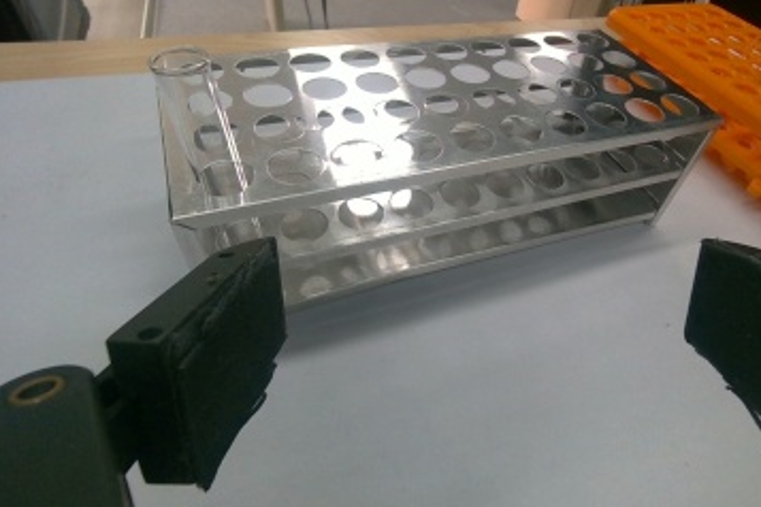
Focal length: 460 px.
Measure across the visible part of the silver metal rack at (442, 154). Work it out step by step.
True span: about 11.1 cm
Opposite edges: (432, 44), (454, 262)
Apparent span = sqrt((454 - 432)^2 + (262 - 44)^2) = 219 px
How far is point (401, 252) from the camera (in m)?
0.212
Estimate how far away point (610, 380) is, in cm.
20.5
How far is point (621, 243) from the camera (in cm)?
26.5
